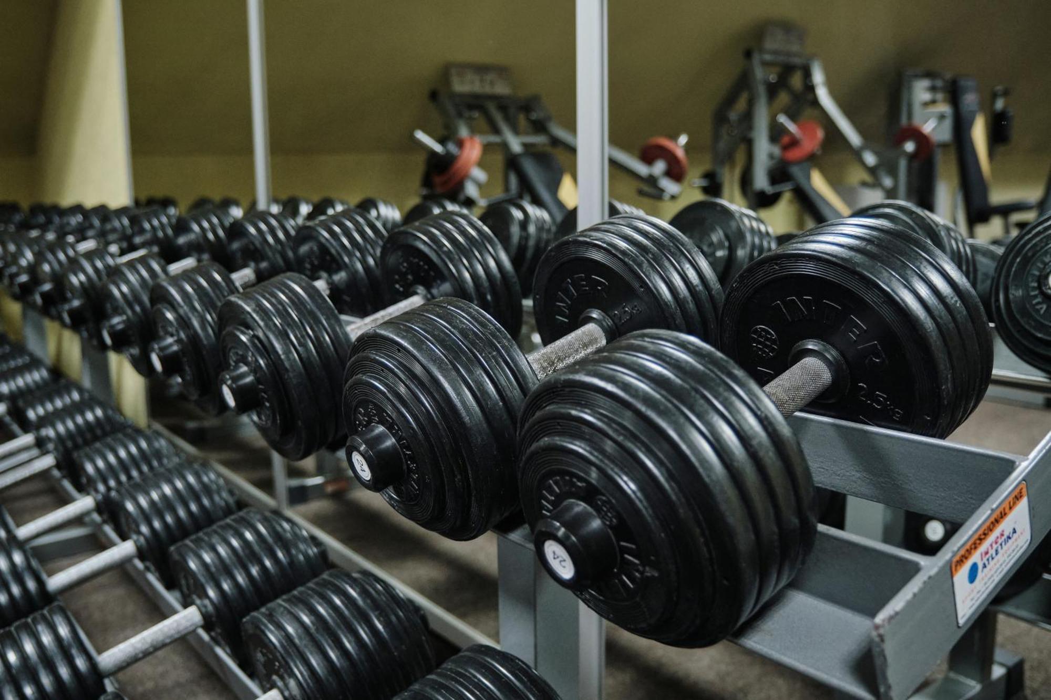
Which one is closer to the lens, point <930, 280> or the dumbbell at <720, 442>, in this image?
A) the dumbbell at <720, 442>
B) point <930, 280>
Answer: A
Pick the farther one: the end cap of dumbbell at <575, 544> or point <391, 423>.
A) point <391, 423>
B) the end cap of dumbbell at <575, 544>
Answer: A
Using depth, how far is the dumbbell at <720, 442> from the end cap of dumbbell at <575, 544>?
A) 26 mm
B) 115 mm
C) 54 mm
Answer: B
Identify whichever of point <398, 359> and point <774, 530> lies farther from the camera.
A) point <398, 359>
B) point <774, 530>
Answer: A
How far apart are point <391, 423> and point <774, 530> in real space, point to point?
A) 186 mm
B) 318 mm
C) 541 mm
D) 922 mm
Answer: B
